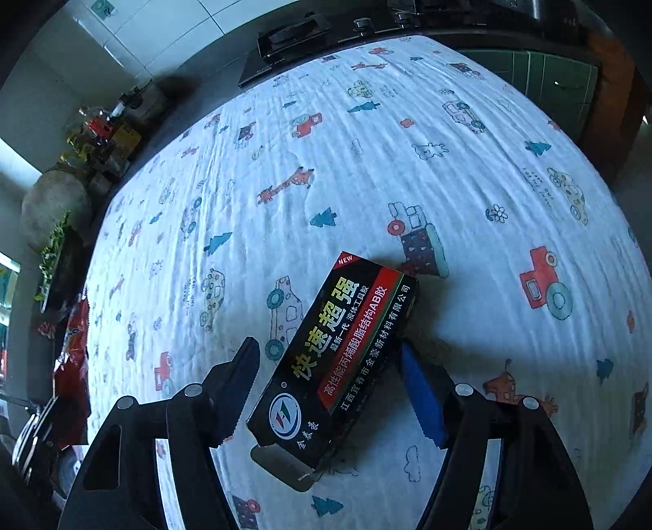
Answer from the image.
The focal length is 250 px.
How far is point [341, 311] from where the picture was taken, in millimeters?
117 millimeters.
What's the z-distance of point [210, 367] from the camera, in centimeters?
15.8 centimeters.
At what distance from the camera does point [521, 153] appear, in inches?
5.1 inches.
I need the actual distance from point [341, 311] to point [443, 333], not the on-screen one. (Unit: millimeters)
55 millimeters.
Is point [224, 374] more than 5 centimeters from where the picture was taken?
Yes.
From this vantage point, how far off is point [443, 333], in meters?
0.116 meters.
